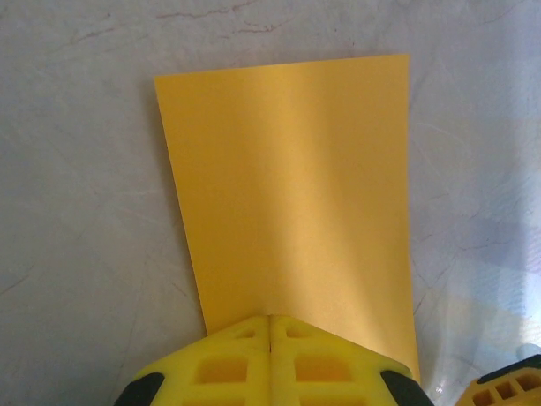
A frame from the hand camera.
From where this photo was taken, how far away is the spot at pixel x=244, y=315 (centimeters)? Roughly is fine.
9 centimeters

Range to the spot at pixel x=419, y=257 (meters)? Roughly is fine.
0.15 meters

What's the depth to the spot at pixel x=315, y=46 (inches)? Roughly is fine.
4 inches

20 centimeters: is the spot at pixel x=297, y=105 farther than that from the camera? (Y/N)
N

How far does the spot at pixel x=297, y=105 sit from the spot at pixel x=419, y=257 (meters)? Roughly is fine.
0.10 meters

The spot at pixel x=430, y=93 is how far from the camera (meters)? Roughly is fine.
0.14 meters

